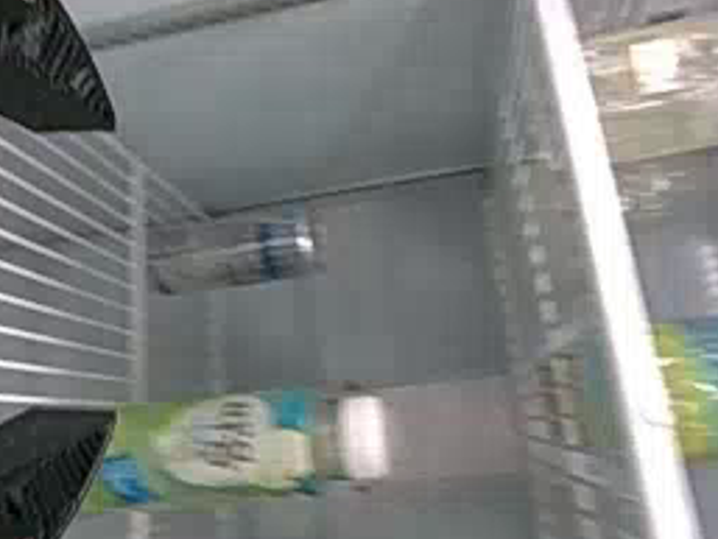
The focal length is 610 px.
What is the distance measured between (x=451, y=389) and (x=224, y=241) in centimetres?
24.6

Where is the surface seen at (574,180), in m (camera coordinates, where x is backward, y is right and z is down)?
(-0.234, 0.081, -0.034)

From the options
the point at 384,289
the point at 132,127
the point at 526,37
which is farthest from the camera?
the point at 384,289

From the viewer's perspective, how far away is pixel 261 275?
17.52 inches

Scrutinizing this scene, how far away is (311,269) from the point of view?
0.442 metres

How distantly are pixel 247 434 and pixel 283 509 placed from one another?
31.6cm

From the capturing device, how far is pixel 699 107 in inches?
10.89

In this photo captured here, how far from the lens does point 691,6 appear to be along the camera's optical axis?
14.79 inches

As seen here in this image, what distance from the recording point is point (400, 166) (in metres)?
0.550

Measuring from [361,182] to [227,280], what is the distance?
0.186 m

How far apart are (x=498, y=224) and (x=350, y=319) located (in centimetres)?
16.7

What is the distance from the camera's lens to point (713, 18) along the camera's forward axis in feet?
0.915

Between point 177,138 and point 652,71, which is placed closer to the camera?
point 652,71

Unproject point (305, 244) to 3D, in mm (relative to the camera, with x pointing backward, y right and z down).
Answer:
(-433, -39, -18)

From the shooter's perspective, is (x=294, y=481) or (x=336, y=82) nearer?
(x=294, y=481)

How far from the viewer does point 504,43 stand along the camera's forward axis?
0.384 m

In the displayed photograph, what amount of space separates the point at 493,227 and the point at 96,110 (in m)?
0.445

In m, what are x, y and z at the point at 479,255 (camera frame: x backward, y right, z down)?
(-0.584, 0.113, -0.013)

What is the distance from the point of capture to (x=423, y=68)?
0.405m

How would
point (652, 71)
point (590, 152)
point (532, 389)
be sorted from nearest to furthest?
point (590, 152), point (652, 71), point (532, 389)

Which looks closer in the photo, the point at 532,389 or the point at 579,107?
the point at 579,107

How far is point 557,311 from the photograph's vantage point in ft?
1.144

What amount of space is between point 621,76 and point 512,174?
0.140 meters
